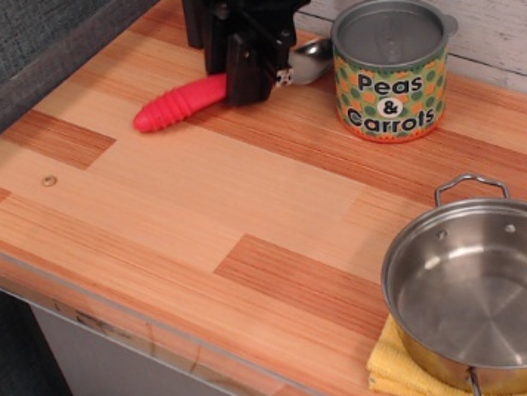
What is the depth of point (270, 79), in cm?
53.1
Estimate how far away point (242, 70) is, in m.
0.507
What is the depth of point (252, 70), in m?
0.510
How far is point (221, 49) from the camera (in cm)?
54.3
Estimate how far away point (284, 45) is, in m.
0.485
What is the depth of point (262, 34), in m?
0.498
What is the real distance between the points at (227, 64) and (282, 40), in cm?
8.5
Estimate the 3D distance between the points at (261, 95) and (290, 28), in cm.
6.4
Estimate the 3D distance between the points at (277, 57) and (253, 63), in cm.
2.0
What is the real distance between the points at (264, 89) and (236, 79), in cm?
2.6
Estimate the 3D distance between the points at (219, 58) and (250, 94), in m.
0.034
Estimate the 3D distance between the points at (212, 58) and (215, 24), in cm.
2.4
